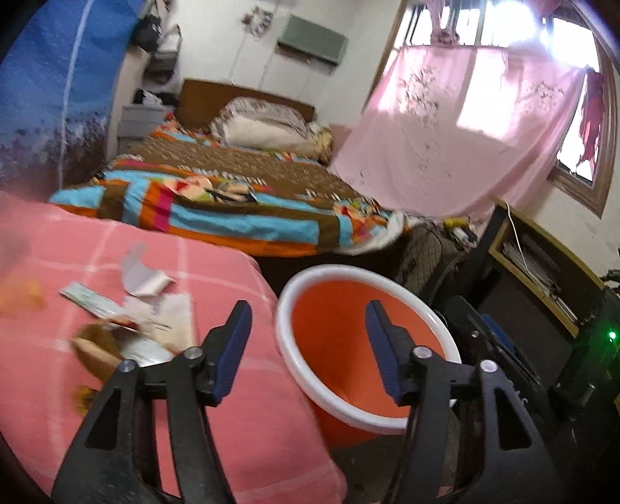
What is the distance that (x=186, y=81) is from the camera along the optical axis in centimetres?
165.5

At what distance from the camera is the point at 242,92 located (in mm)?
1907

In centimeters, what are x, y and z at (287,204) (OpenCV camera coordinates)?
(-6.0, -14.2, 77.6)

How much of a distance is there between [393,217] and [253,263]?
1.950 feet

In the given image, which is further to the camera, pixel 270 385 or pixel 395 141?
pixel 395 141

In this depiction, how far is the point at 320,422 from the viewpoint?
0.189 metres

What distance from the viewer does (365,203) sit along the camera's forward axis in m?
1.103

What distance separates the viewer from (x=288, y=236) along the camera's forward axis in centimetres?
61.8

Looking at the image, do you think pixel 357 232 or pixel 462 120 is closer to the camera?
pixel 357 232

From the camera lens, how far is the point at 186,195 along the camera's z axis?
53.2 centimetres

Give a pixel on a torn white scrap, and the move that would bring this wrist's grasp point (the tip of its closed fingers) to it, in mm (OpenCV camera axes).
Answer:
(142, 271), offset (-160, -11, 62)

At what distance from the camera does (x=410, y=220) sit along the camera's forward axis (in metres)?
0.799

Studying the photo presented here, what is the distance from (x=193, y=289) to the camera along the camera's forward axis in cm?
21.1

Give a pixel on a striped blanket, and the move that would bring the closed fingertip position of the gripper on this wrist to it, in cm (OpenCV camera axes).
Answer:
(233, 206), offset (-18.2, -13.8, 44.2)

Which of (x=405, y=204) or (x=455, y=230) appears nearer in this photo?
(x=455, y=230)

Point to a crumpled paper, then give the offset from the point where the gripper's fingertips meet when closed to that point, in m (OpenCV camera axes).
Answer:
(171, 322), offset (-0.107, 0.025, 0.030)

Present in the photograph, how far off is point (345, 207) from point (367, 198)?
0.323 meters

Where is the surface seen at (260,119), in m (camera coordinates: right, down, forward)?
(-0.367, -1.031, 1.715)

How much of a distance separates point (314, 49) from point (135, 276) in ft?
8.763

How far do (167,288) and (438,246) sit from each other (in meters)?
0.744

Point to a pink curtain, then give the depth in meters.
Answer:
(446,136), 0.988 meters

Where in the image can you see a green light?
(612, 335)
